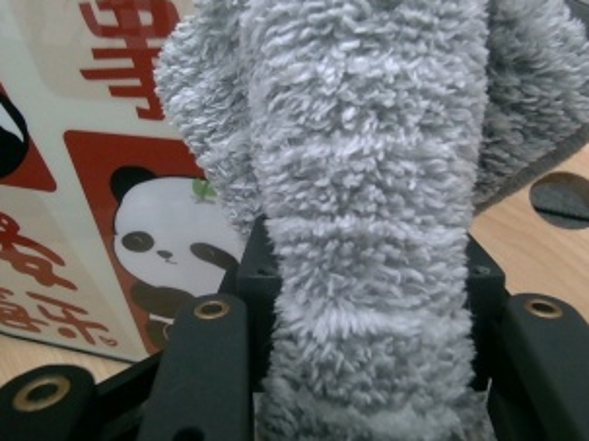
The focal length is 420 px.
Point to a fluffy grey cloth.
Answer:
[364, 203]

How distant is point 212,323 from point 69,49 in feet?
0.354

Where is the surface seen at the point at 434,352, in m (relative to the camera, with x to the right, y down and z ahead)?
(0.023, 0.022, 0.068)

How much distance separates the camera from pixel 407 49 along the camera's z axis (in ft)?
0.206

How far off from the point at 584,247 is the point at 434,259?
0.266m

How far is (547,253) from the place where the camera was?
0.274 metres

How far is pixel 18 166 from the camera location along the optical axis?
17.7 cm

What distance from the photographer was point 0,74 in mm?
147

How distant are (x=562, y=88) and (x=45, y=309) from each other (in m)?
0.286

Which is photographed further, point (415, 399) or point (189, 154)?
point (189, 154)

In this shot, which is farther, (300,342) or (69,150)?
(69,150)

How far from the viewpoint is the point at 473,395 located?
7.3 cm

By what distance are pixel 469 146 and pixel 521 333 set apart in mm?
31

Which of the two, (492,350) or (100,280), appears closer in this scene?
(492,350)

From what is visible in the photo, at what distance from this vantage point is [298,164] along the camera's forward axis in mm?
68

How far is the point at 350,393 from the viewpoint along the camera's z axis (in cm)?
6.9

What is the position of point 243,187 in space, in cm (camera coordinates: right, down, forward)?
(-1.1, -0.7, 9.6)

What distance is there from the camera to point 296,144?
2.68 inches
